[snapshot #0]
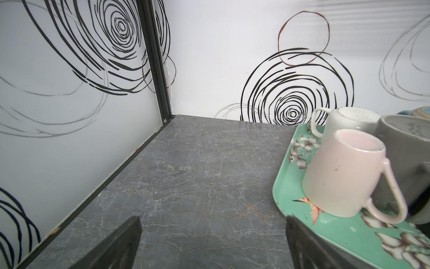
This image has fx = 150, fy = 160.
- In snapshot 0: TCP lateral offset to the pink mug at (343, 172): right by 0.169 meters
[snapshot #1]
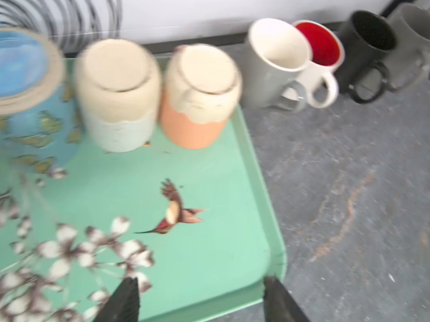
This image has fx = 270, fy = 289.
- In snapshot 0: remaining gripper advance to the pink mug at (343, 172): 0.091 meters
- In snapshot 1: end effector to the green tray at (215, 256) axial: 0.146 meters
